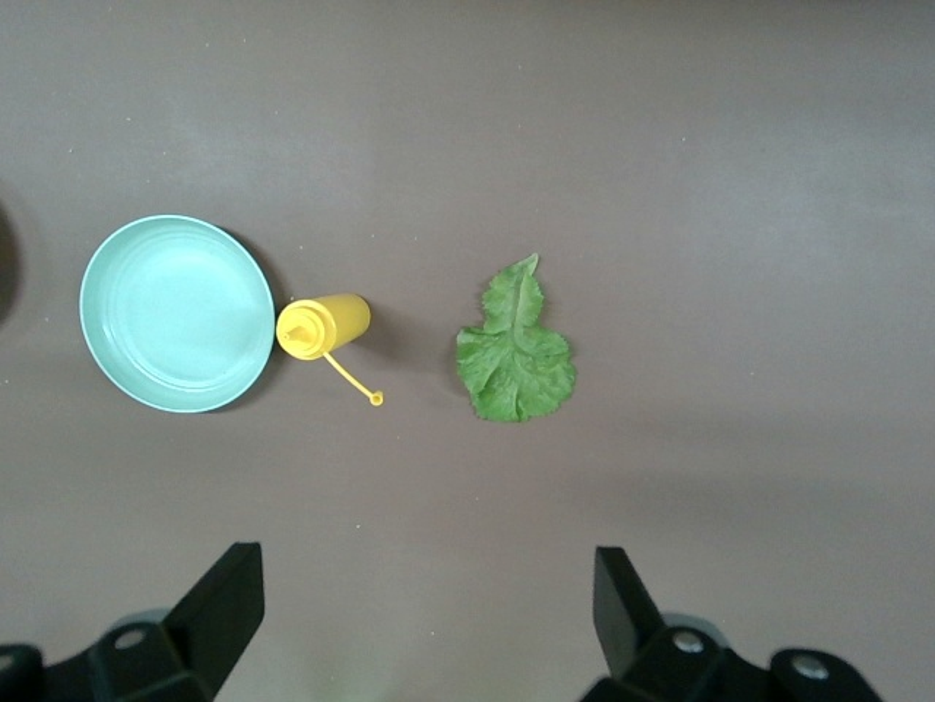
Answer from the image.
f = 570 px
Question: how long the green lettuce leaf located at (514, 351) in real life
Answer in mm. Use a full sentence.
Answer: The span of the green lettuce leaf located at (514, 351) along its longest direction is 143 millimeters.

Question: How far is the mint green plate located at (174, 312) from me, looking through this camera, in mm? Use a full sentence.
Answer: The z-distance from the camera to the mint green plate located at (174, 312) is 580 millimeters.

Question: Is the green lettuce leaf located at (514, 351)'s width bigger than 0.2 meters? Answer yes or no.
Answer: No.

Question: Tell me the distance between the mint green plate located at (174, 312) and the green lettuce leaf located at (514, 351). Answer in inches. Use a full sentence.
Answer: A straight line from the mint green plate located at (174, 312) to the green lettuce leaf located at (514, 351) would be 13.9 inches long.

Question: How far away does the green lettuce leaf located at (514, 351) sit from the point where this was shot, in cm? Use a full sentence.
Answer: The camera is separated from the green lettuce leaf located at (514, 351) by 57.1 centimeters.

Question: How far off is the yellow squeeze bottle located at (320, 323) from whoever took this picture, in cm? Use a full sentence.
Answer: The yellow squeeze bottle located at (320, 323) is at a depth of 43.4 centimeters.

